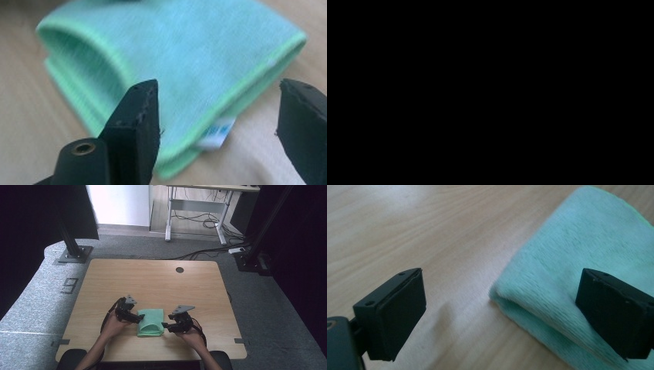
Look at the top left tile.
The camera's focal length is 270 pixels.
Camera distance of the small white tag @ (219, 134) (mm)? 140 millimeters
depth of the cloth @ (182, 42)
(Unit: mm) 162 millimeters
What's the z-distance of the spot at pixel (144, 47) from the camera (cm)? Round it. 16 centimeters
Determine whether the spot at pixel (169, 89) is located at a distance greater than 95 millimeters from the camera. Yes
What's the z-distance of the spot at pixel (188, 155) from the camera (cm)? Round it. 15 centimeters
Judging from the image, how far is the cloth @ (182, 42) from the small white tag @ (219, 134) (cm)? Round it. 6 centimeters
